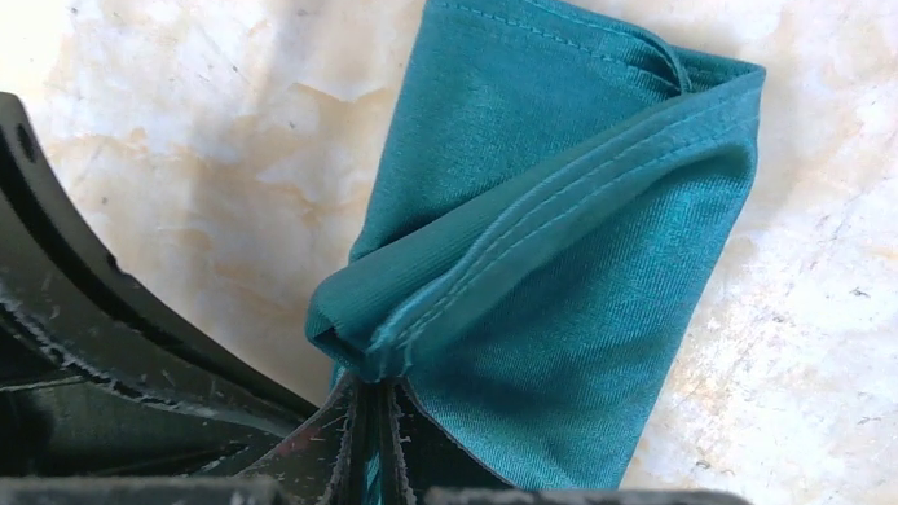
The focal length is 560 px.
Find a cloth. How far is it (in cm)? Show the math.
Pixel: (567, 165)
Edges: (378, 175), (698, 298)
Size in pixels = sqrt((698 - 378)**2 + (298 - 175)**2) = 343 px
Real size ~ 7.9 cm
Depth = focal length * real size / size in pixels = 560 * 7.9 / 343 = 12.9 cm
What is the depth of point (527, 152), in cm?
13.0
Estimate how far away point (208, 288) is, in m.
0.17
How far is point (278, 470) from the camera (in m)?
0.08
